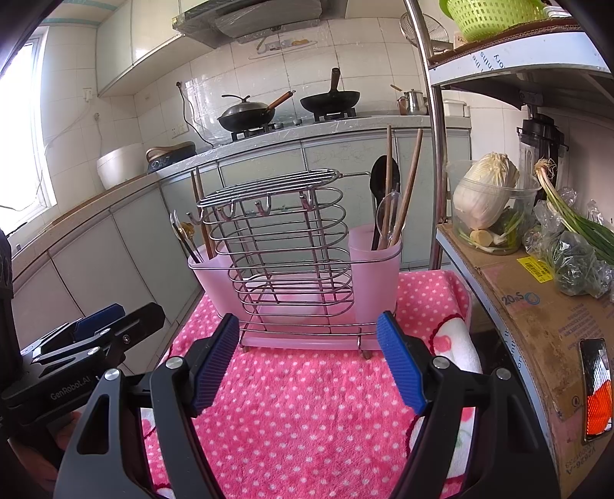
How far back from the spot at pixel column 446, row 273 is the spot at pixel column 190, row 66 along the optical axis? Just about 29.3 inches.
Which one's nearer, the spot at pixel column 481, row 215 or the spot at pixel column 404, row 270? The spot at pixel column 481, row 215 is closer to the camera.
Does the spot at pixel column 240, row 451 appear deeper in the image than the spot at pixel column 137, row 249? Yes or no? No.
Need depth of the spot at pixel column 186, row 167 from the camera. 38.8 inches or so.
